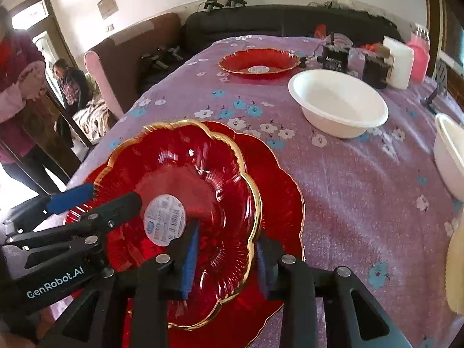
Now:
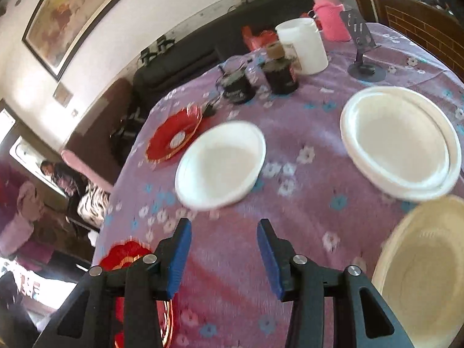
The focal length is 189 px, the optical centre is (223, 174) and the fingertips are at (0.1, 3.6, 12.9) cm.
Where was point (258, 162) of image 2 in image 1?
[382, 115]
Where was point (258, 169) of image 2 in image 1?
[381, 120]
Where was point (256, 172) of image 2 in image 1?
[379, 122]
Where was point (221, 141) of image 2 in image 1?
[334, 86]
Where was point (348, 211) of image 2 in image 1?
[429, 190]
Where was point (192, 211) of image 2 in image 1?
[287, 130]
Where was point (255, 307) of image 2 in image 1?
[370, 252]
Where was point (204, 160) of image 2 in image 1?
[312, 91]
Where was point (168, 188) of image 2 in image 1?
[251, 101]
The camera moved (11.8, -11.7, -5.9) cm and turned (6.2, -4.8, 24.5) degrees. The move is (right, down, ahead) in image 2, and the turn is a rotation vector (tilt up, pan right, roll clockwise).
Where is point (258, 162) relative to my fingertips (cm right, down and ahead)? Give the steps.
Match in image 1: (382, 115)
Lens distortion: too large to triangulate
Estimated depth ≈ 20.6 cm
Right of the camera = (x − centre x) × depth / focal length = (258 − 223) × 20.6 / 189 = 3.8 cm
Down from the camera = (y − centre y) × depth / focal length = (162 − 174) × 20.6 / 189 = -1.3 cm
Offset = (right, down, depth) − fingertips = (3.8, -1.3, 20.6) − (0.1, 3.6, 12.9) = (3.7, -4.9, 7.7) cm
Between the fingers? no
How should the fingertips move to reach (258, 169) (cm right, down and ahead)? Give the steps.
Match in image 1: (381, 120)
Lens distortion: too large to triangulate
Estimated depth ≈ 19.8 cm
Right of the camera = (x − centre x) × depth / focal length = (258 − 223) × 19.8 / 189 = 3.7 cm
Down from the camera = (y − centre y) × depth / focal length = (169 − 174) × 19.8 / 189 = -0.5 cm
Offset = (right, down, depth) − fingertips = (3.7, -0.5, 19.8) − (0.1, 3.6, 12.9) = (3.6, -4.1, 6.9) cm
Between the fingers? no
